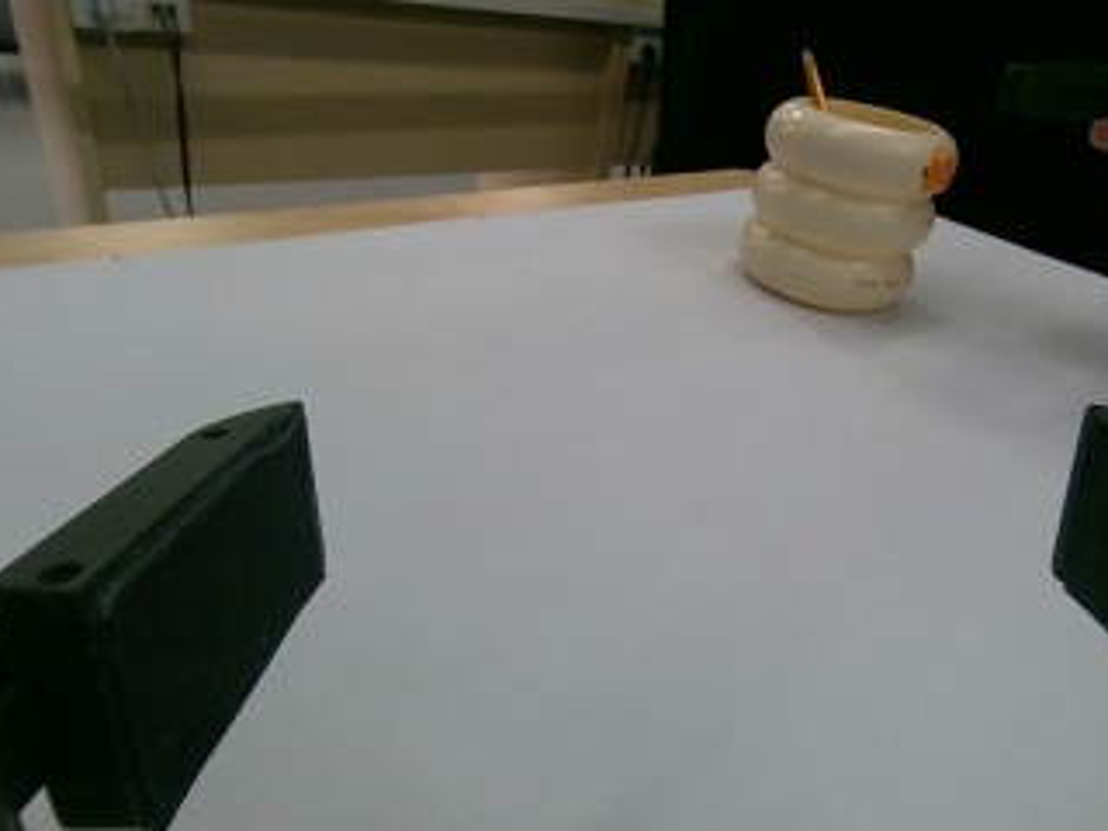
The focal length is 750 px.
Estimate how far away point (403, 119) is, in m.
1.621
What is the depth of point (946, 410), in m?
0.346
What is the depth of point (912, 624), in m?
0.223
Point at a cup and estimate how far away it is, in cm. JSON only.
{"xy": [856, 171], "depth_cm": 37.8}
